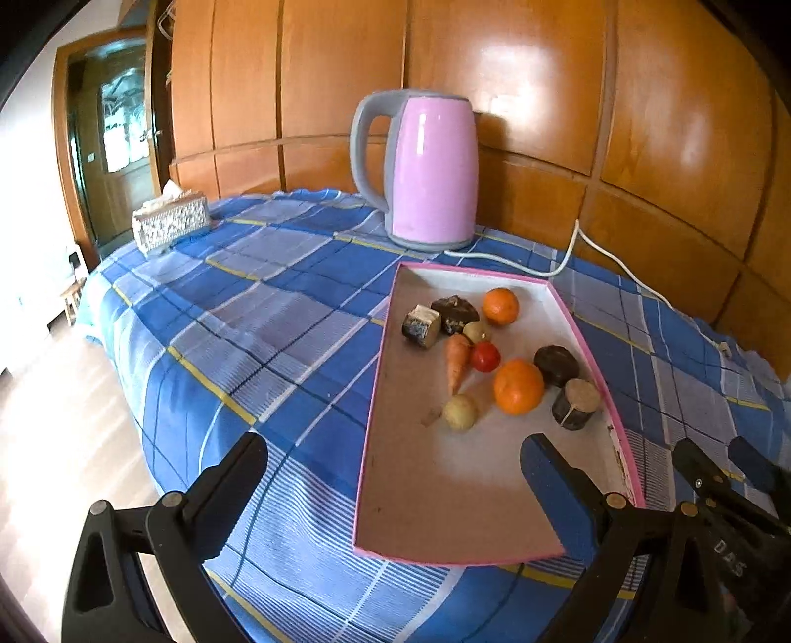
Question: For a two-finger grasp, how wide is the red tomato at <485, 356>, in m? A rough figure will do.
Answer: 0.03 m

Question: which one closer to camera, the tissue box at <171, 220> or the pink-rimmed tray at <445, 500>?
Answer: the pink-rimmed tray

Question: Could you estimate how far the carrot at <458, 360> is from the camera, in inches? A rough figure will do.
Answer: It's about 10 in away.

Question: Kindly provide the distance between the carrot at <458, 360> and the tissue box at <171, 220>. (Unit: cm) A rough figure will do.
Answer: About 60 cm.

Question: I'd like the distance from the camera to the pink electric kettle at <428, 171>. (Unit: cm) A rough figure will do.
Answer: It's 36 cm away.

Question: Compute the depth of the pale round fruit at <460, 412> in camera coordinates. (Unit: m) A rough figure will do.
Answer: I'd estimate 0.20 m.

